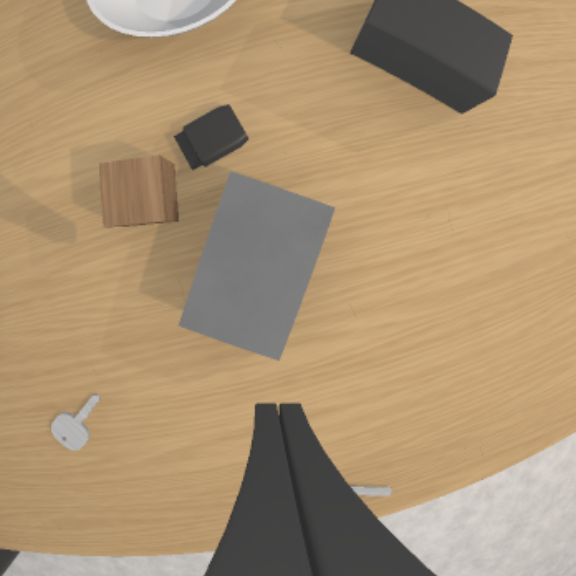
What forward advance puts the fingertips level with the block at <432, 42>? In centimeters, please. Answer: 7.0 cm along the approach axis.
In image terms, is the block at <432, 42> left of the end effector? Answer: no
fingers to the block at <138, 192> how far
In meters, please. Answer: I estimate 0.136 m.
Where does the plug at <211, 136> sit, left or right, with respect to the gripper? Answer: Should be left.
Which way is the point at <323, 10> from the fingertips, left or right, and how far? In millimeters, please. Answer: I'd say 40 mm to the right.
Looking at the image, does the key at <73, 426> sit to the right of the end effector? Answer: no
